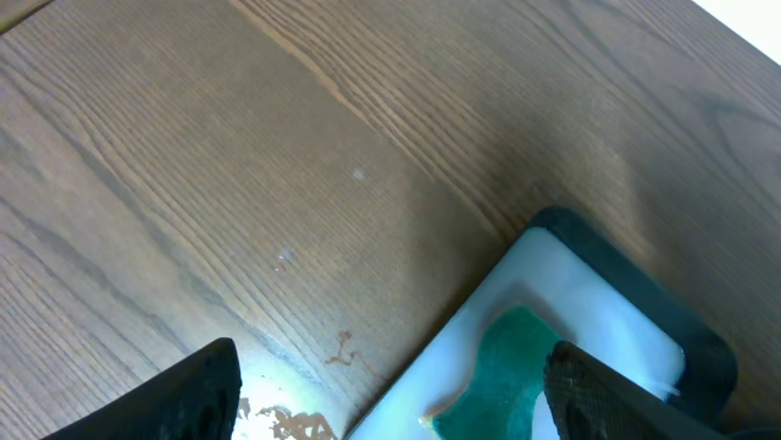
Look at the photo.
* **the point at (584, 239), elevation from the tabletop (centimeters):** 2.0
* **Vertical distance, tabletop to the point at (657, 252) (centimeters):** 0.0
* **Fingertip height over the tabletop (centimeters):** 22.6
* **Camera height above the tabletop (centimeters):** 32.6
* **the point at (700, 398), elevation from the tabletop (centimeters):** 2.7
